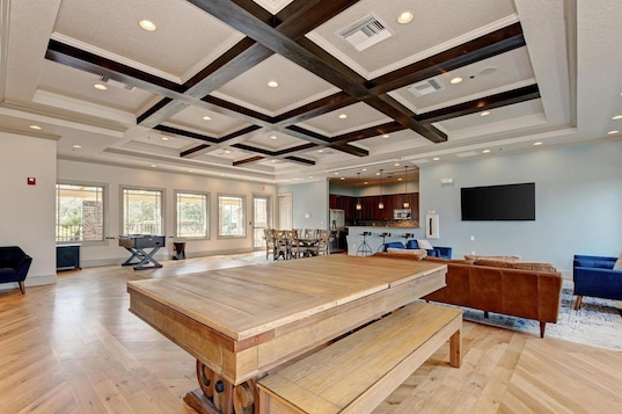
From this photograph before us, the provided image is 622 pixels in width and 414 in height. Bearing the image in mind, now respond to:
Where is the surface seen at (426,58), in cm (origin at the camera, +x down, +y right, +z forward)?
(-165, 129, 342)

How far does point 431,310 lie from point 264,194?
32.6ft

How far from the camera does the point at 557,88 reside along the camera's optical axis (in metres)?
3.80

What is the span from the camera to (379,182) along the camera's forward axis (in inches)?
505

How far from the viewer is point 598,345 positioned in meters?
3.00

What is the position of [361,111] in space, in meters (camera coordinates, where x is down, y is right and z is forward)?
(-1.64, 0.88, 5.24)

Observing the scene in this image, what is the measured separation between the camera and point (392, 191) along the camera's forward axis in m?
13.0

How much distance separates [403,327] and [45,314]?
4.46 m

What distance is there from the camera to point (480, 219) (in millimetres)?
7362

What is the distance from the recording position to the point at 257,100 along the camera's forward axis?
4.65 m

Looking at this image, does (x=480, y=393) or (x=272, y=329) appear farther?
(x=480, y=393)

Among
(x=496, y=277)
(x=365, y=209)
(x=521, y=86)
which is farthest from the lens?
(x=365, y=209)

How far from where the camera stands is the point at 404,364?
5.28 ft

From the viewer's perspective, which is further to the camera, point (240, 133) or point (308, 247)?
point (308, 247)

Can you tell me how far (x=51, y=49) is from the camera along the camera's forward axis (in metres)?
3.01

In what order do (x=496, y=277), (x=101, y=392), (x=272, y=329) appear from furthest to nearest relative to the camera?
(x=496, y=277) > (x=101, y=392) > (x=272, y=329)

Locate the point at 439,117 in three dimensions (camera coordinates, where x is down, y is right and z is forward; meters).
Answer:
(-1.47, 2.12, 5.02)

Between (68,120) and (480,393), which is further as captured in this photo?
(68,120)

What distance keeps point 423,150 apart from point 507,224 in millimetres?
2626

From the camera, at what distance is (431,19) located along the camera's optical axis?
9.24 feet

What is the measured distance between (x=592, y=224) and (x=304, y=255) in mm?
6548

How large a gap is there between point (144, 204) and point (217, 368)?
8996 millimetres

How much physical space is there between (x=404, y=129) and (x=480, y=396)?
4.68m
